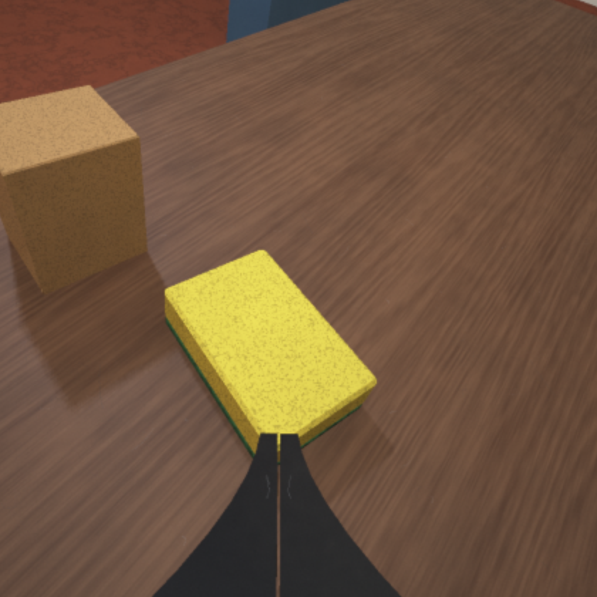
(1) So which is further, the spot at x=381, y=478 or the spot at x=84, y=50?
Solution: the spot at x=84, y=50
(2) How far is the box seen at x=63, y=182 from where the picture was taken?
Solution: 8.1 inches
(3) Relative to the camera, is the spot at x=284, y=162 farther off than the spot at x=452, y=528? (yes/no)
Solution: yes
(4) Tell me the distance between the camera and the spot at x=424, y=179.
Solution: 15.2 inches
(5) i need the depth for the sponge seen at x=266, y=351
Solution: 8.8 inches
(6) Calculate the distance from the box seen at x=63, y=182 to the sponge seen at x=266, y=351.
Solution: 4.9 inches
